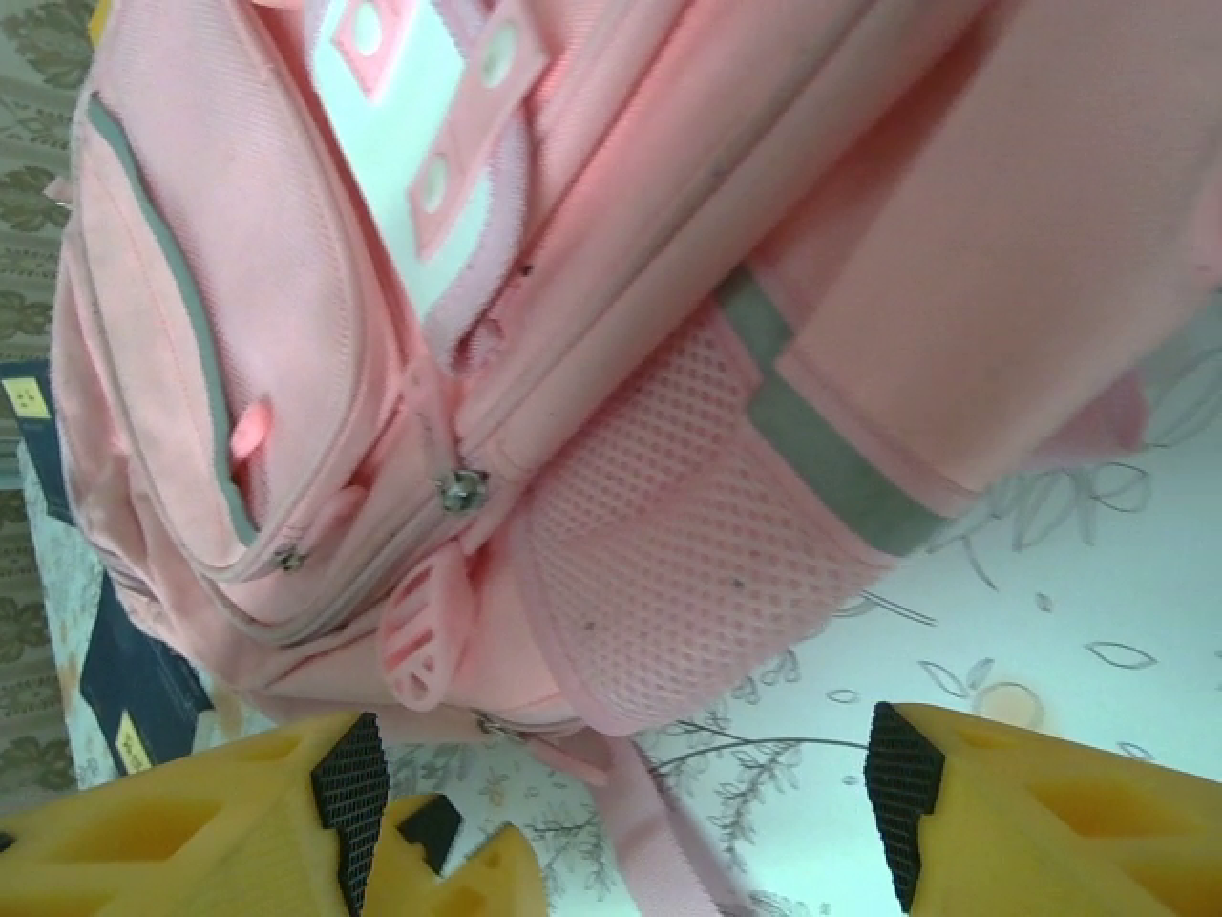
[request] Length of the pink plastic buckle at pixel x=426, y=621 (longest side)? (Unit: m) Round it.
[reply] Approximately 0.04 m.
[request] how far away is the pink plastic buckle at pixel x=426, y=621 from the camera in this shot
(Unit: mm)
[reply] About 181 mm from the camera.
